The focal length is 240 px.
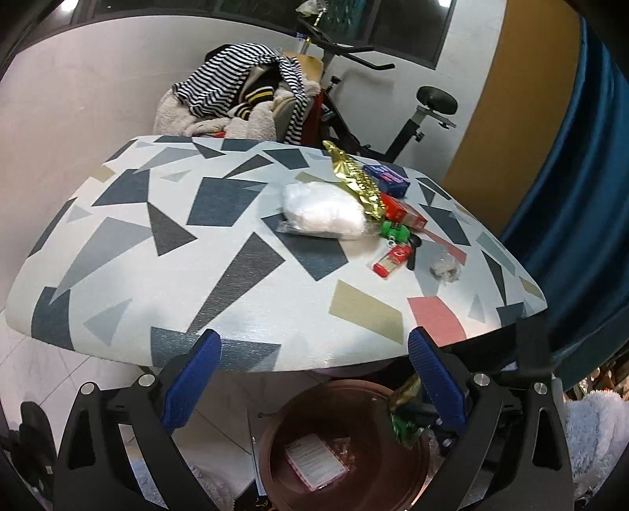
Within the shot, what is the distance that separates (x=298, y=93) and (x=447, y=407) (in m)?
0.934

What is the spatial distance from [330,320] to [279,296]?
0.189 ft

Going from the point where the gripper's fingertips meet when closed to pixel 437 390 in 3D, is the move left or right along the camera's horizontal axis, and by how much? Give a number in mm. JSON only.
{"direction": "right", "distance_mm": 50}

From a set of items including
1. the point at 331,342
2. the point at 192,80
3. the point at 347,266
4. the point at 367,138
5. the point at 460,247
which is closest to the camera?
the point at 331,342

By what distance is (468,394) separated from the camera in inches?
2.44

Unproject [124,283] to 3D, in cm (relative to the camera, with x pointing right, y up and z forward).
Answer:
(-20.2, -2.4, 20.1)

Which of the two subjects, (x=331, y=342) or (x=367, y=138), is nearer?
(x=331, y=342)

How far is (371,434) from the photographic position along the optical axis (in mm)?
408

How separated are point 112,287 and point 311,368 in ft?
0.736

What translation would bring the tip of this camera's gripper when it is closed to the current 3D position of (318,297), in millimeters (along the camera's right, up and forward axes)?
(6, -3, 125)

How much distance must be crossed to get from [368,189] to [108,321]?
0.357 meters

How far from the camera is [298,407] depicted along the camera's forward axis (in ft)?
1.028

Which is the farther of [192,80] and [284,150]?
[192,80]

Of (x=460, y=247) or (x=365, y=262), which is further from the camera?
(x=460, y=247)

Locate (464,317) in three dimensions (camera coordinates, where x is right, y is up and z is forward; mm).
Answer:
(208, -77, 281)

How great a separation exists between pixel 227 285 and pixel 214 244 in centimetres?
6.7

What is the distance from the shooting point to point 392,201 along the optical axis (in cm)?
38.0

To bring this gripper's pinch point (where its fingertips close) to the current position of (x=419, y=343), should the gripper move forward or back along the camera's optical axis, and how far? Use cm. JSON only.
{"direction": "back", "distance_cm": 2.9}

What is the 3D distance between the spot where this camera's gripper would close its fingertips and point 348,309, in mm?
130

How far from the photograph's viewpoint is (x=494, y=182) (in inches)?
24.47

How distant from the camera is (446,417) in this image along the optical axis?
6.6 centimetres

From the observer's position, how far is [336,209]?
0.291 metres

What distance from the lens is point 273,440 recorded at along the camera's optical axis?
0.861ft

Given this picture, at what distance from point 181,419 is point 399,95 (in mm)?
1552

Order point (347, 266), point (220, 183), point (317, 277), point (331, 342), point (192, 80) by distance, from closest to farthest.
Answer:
1. point (331, 342)
2. point (317, 277)
3. point (347, 266)
4. point (220, 183)
5. point (192, 80)

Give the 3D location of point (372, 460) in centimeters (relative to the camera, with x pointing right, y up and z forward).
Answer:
(13.0, -43.7, 38.5)

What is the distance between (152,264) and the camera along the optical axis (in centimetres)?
22.9
